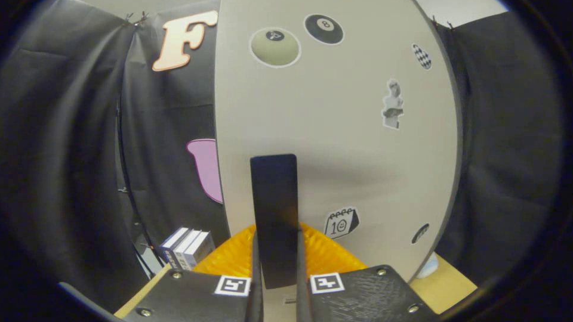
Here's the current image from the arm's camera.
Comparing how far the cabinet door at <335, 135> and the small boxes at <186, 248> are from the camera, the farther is the small boxes.
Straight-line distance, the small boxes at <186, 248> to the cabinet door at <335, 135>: 51.0 cm.
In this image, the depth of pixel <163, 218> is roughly 66.0 cm.
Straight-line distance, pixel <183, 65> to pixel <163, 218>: 69.9 cm.
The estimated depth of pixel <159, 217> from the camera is 65.9 cm.
